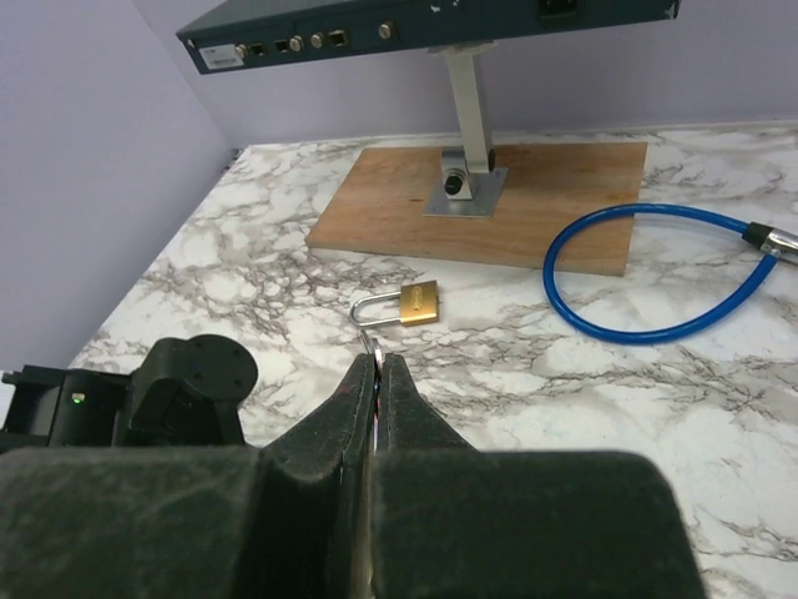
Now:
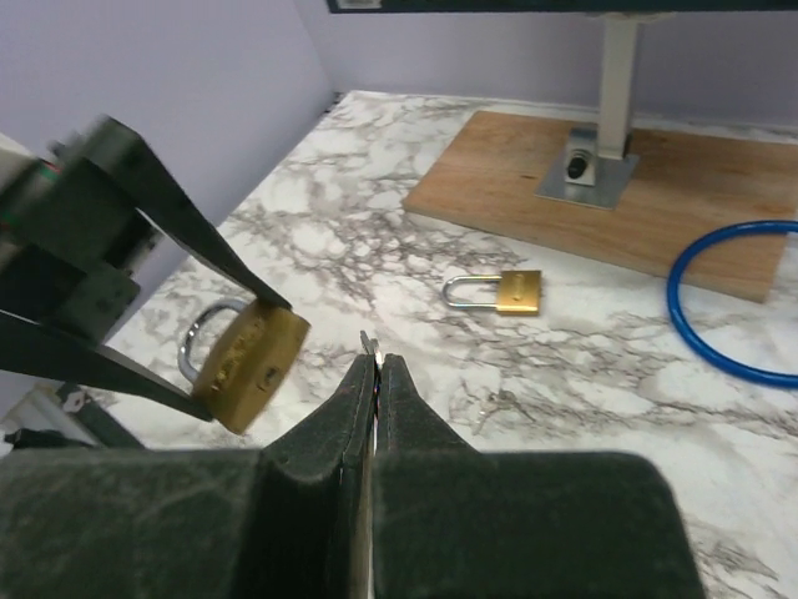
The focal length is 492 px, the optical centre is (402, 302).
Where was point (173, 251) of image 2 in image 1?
[85, 322]
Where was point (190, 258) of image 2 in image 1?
[102, 326]
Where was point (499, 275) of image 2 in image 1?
[399, 290]
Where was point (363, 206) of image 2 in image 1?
[270, 249]
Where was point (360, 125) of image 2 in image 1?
[260, 176]
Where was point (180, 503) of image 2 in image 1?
on the gripper
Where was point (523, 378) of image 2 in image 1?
[431, 379]
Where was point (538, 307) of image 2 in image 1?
[437, 313]
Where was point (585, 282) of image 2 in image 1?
[476, 284]
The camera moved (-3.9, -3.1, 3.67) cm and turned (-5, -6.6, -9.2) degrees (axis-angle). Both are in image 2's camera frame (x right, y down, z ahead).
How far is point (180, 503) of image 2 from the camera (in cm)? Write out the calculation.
Match in image 1: it moves with the camera, so can't triangulate
Estimated depth ≈ 3.2 cm
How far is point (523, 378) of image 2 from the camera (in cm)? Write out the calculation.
Match in image 1: (431, 379)
Lens distortion: small
Corrected for the turn = (431, 379) rotated by (5, 6.6, 9.2) degrees = (478, 344)
Shift in x = 478 - 523 = -45 px
Pixels from centre = 478 - 402 = 76 px
Depth = (focal length * move right - pixels from centre * move ahead) / shift = (492 * (-3.9) - 76 * 3.67) / (-45) = (-1918.8 - 278.92) / (-45) = -2197.72 / (-45) = 48.8 cm
